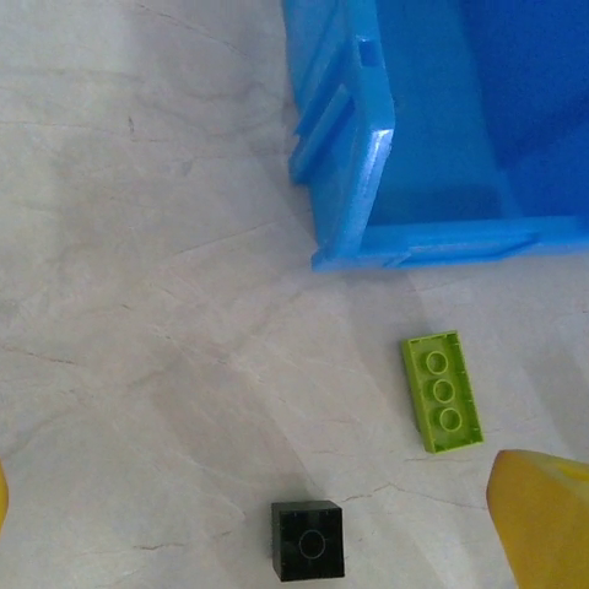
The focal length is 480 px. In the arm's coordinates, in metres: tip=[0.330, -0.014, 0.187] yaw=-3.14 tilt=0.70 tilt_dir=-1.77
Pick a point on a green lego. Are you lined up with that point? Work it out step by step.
Green lego: at (447, 414)
Where the gripper would land if it went straight down: (191, 435)
Gap right in the image ≈ 0.143 m
Gap up in the image ≈ 0.010 m
Image right, in the arm's axes = (cos(yaw), sin(yaw)) = (cos(-3.14), sin(-3.14)) = (-1.000, -0.002)
Image up, in the arm's axes = (-sin(yaw), cos(yaw)) = (0.002, -1.000)
Move = gap right × image right + gap up × image up = 0.143 × (-1.000, -0.002) + 0.010 × (0.002, -1.000) = (-0.143, -0.010) m
Target = tip + move = (0.330, -0.014) + (-0.143, -0.010) = (0.187, -0.024) m
Length of the move = √((-0.143)² + (-0.010)²) = 0.143 m
Lined up (within 0.02 m)? 0.143 ≥ 0.02, so no
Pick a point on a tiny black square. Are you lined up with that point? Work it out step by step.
Tiny black square: at (307, 527)
Where the gripper would land if it went straight down: (191, 435)
Gap right in the image ≈ 0.056 m
Gap up in the image ≈ -0.043 m
Image right, in the arm's axes = (cos(yaw), sin(yaw)) = (cos(-3.14), sin(-3.14)) = (-1.000, -0.002)
Image up, in the arm's axes = (-sin(yaw), cos(yaw)) = (0.002, -1.000)
Move = gap right × image right + gap up × image up = 0.056 × (-1.000, -0.002) + (-0.043) × (0.002, -1.000) = (-0.056, 0.043) m
Target = tip + move = (0.330, -0.014) + (-0.056, 0.043) = (0.274, 0.029) m
Length of the move = √((-0.056)² + 0.043²) = 0.071 m
Lined up (within 0.02 m)? 0.071 ≥ 0.02, so no
